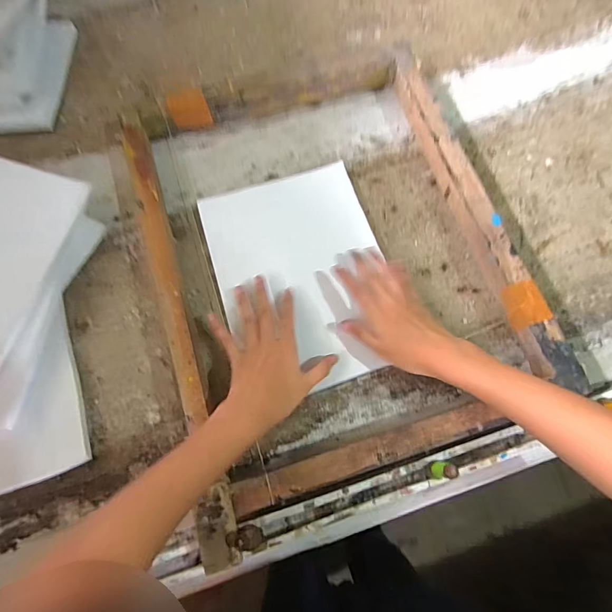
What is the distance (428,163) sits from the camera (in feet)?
1.786

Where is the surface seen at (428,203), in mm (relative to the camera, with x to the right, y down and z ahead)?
(161, -134, 529)

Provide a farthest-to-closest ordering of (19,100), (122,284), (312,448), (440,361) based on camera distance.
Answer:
(19,100), (122,284), (312,448), (440,361)

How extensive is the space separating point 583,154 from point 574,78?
0.141 m

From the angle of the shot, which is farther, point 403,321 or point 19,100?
point 19,100

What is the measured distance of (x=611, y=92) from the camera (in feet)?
1.956

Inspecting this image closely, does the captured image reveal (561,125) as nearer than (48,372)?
No

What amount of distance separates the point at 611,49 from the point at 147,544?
2.873 feet

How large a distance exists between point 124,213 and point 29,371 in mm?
222

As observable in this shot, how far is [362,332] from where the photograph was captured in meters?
0.427

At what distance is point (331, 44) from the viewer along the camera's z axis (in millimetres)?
619

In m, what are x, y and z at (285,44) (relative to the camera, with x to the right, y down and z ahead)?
(-0.031, -0.401, 0.617)

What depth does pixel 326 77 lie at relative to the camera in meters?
0.540

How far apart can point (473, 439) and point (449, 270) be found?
205 millimetres

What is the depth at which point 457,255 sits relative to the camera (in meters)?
0.508

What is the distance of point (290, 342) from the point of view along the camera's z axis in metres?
0.422

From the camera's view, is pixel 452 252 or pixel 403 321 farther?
pixel 452 252

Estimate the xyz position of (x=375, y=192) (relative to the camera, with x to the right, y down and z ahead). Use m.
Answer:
(0.093, -0.151, 0.538)

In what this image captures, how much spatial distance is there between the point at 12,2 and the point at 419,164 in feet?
1.819

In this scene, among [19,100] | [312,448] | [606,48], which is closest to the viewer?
[312,448]

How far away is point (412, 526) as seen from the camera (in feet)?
3.940

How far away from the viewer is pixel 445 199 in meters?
0.520

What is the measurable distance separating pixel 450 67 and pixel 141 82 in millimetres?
459
